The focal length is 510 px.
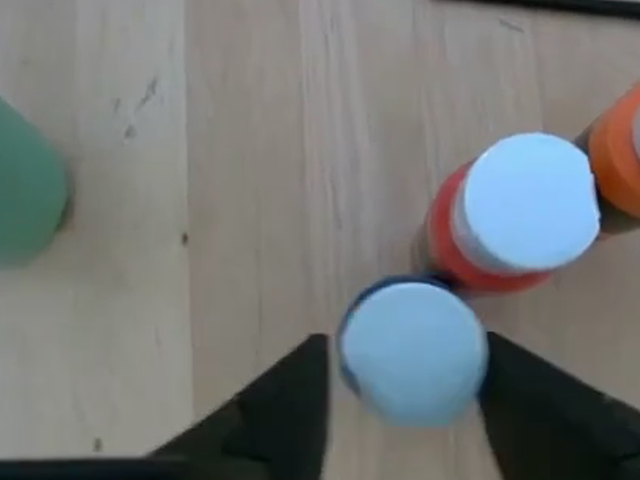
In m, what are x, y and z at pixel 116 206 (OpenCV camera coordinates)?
(-0.079, -0.013, 0.206)

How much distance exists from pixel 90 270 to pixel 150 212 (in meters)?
0.032

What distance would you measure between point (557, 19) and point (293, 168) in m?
0.120

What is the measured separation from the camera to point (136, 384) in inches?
7.65

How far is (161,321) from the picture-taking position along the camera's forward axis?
0.197 meters

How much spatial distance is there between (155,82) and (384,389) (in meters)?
0.170

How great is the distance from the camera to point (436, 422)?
8.9 centimetres

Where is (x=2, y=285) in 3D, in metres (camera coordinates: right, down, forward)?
(-0.123, 0.018, 0.205)

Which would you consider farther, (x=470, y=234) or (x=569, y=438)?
(x=470, y=234)

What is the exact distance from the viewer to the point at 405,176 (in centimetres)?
19.6

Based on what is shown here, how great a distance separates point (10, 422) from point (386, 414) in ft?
0.560

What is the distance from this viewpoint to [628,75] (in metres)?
0.193

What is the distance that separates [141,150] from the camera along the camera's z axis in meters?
0.209

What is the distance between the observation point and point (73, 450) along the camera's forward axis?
7.59 inches

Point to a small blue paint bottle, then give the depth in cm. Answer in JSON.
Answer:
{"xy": [413, 351], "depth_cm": 9.0}

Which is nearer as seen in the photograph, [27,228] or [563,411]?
[563,411]

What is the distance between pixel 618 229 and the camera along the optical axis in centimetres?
13.9

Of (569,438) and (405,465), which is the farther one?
(405,465)

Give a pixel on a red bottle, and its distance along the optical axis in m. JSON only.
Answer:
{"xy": [514, 209], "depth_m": 0.093}
